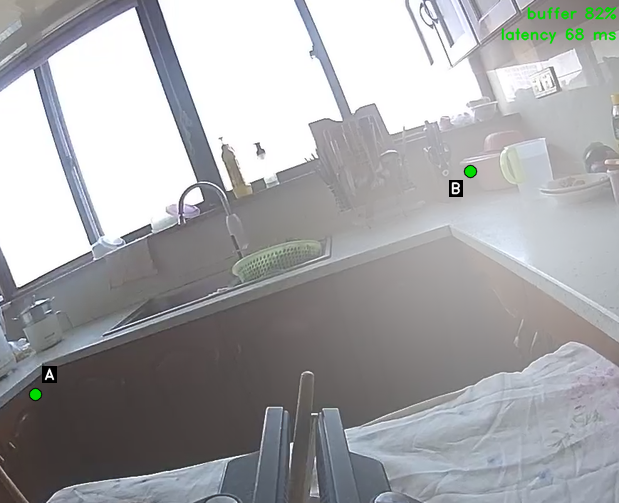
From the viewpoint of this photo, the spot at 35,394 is 1.22 meters away.
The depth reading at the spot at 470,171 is 1.51 meters.
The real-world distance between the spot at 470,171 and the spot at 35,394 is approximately 1.72 meters.
